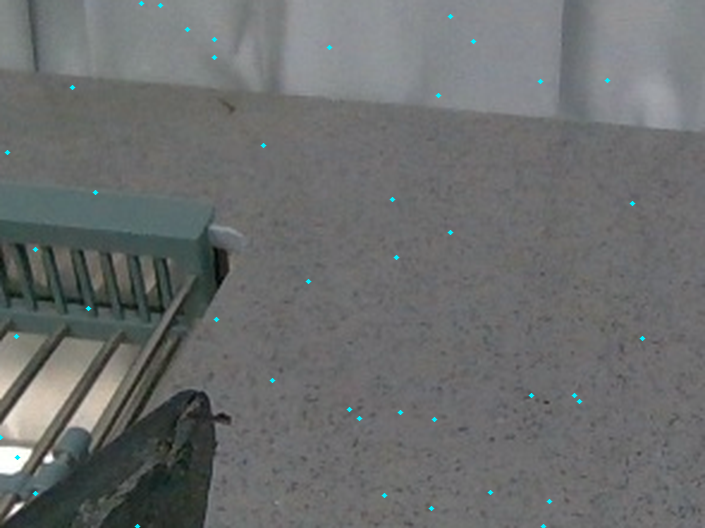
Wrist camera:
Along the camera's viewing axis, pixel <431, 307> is 50.9 cm out.
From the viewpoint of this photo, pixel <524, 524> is 38.1 cm away.
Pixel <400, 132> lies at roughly 68.4 cm from the camera.
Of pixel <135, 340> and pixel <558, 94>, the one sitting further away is pixel <558, 94>.
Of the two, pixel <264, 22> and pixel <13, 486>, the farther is pixel <264, 22>.
